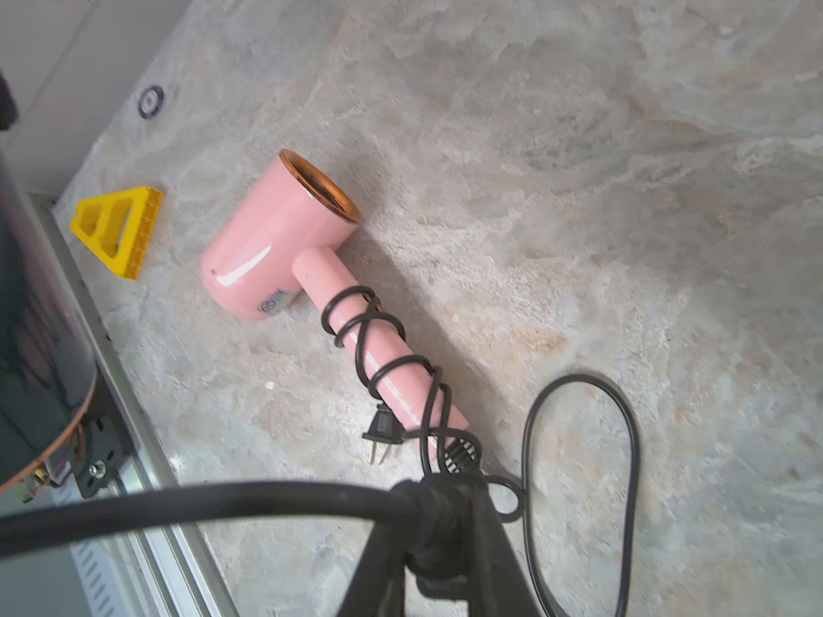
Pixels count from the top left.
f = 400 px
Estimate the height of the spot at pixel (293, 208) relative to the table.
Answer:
Its height is 67 mm.
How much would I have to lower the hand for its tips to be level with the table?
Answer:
The tips are 184 mm up.
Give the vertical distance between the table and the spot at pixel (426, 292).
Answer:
Its height is 0 mm.
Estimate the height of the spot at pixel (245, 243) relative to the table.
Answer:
It's 70 mm up.
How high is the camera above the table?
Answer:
It's 280 mm up.
